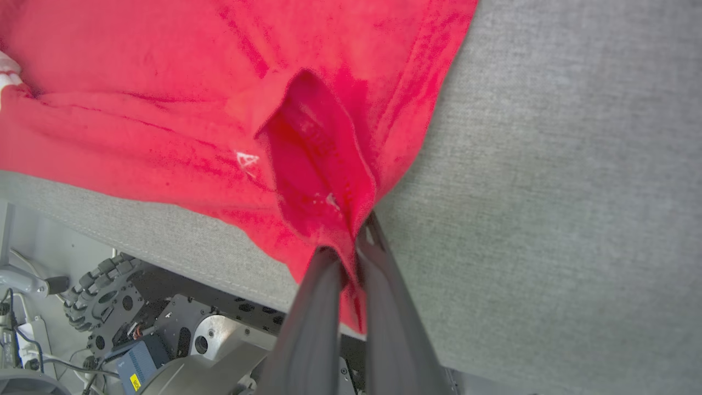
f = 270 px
1. Check whether the surface at (466, 113) lies at a greater depth than the garment at (164, 82). Reply YES or NO.
NO
2. What's the depth to the surface at (181, 56)? Give it in centimetres.
14 cm
3. What's the straight distance from the garment at (164, 82) over to the surface at (504, 46)? Give it in centimetres.
16 cm
4. does the surface at (504, 46) sit closer to the lens than the surface at (101, 133) does
Reply YES or NO.
YES
